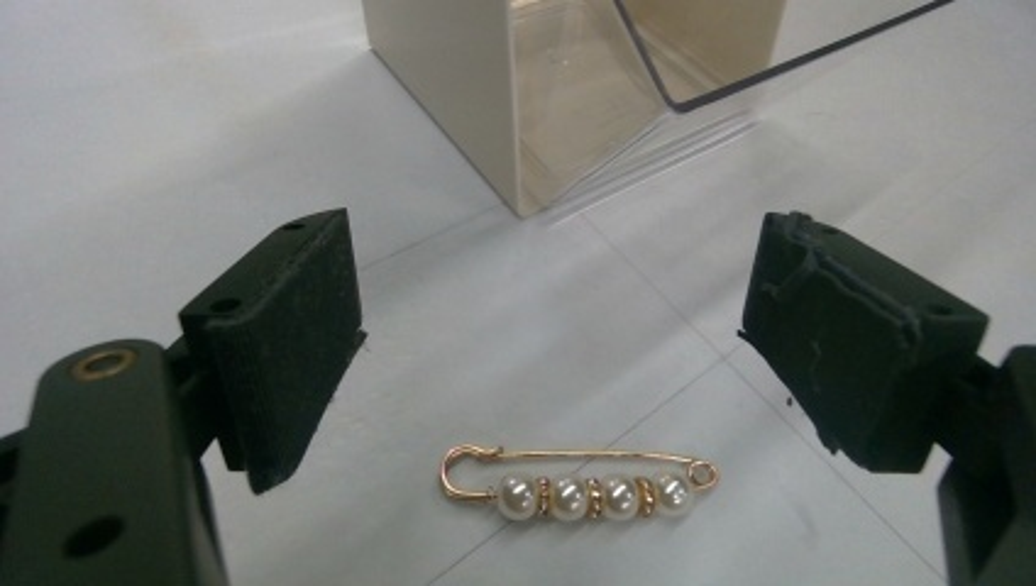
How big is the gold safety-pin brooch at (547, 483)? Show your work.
True size: about 7.4 cm
Edges: (440, 480), (709, 489)
Size in the image = sqrt((709 - 440)^2 + (489 - 480)^2) = 269 px
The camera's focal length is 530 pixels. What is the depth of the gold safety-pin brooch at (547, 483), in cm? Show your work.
Depth = focal length * true size / size in the image = 530 * 7.4 / 269 = 14.6 cm
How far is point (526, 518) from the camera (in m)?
0.139
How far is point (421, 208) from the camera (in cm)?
19.8
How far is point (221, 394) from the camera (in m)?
0.071
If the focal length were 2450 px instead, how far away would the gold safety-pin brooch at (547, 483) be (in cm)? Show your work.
Depth = focal length * true size / size in the image = 2450 * 7.4 / 269 = 67.4 cm
